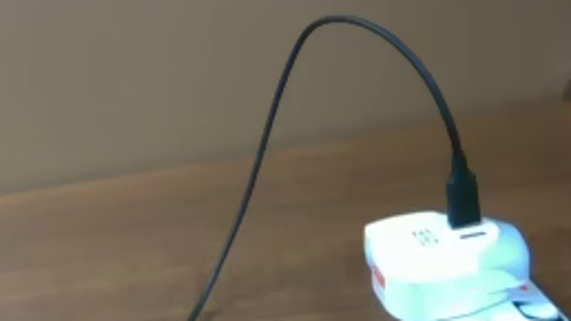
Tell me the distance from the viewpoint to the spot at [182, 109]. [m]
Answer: 0.610 meters
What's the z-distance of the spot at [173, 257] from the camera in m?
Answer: 0.484 meters
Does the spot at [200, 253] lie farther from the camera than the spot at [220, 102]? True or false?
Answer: False
